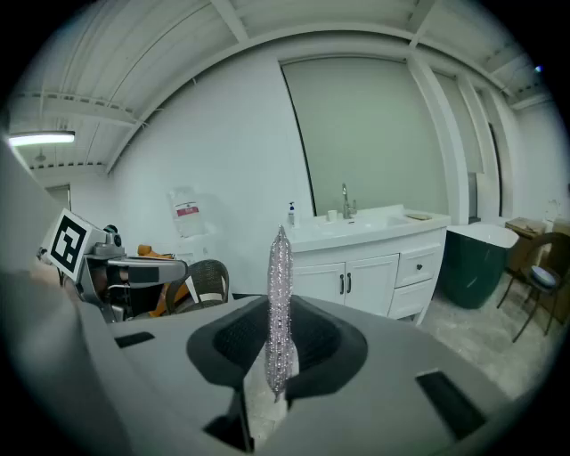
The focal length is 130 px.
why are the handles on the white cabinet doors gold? they're not gold, they're black
So how far away from us is the point at (199, 155) in this picture in m? No need to be exact. 1.11 m
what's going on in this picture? a gripper is holding a thin sparkly, silvery-pink object upright in a white room with a sink cabinet, a dark green tub and some chairs.
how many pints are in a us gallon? 8 pints
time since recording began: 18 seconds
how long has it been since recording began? 18 seconds
I need to know which of the point at (160, 177) and the thin sparkly silver scrubber at pixel (280, 304) is farther from the camera. the point at (160, 177)
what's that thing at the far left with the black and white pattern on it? it's a white block with a black and white square marker on it.
